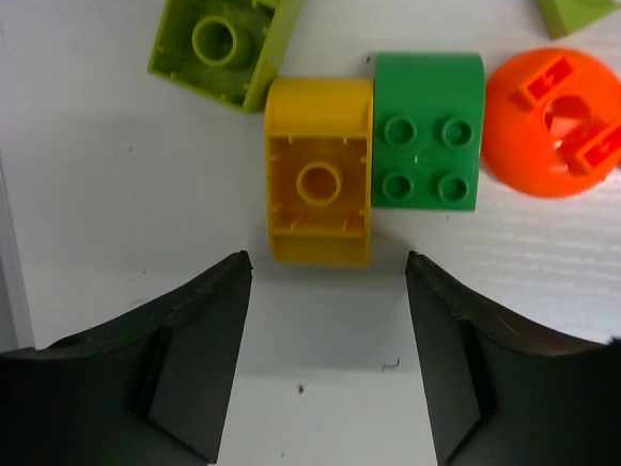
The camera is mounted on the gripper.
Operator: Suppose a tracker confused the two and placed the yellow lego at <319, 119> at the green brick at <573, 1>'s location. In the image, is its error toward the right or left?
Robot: right
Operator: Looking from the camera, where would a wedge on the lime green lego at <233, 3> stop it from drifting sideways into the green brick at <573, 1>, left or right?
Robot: right
